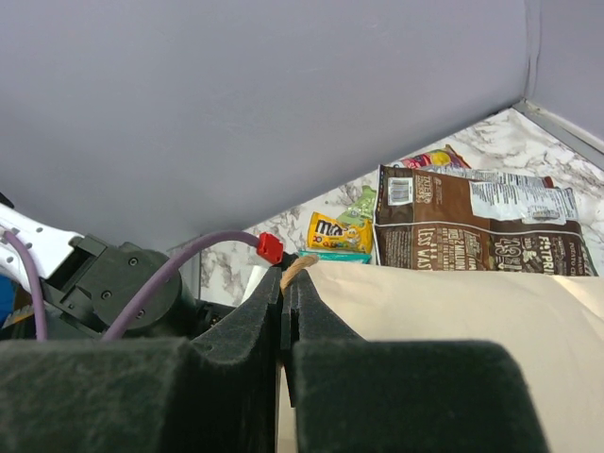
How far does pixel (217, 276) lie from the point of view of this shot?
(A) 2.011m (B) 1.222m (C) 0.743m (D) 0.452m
(C) 0.743m
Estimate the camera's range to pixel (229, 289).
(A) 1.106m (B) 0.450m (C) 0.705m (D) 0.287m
(C) 0.705m
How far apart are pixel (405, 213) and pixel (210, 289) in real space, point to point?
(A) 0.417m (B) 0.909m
(A) 0.417m
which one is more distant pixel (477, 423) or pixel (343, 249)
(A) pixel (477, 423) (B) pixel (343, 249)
(B) pixel (343, 249)
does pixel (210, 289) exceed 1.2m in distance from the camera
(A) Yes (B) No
(B) No
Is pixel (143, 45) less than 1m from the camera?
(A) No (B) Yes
(B) Yes
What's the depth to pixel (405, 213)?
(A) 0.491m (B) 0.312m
(A) 0.491m
